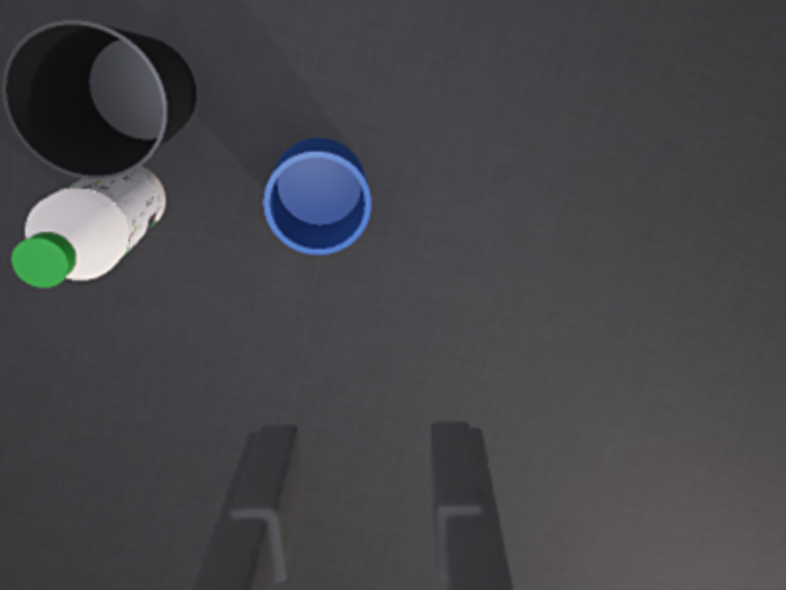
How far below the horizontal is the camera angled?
66 deg
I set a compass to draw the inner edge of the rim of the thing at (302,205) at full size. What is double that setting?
7.0 cm
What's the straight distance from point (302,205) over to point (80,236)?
18.0 cm
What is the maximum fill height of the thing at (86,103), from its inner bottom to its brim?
10.7 cm
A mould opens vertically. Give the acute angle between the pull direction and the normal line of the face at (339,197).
0 deg
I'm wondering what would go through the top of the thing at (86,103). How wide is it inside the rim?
8.8 cm
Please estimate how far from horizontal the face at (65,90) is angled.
87 deg
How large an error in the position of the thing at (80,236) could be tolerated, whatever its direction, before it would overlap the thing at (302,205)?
8.8 cm
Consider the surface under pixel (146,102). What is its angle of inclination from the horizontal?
0 deg
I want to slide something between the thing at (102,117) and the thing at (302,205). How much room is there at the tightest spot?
7.1 cm
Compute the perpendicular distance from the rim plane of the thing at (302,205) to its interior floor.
6.4 cm
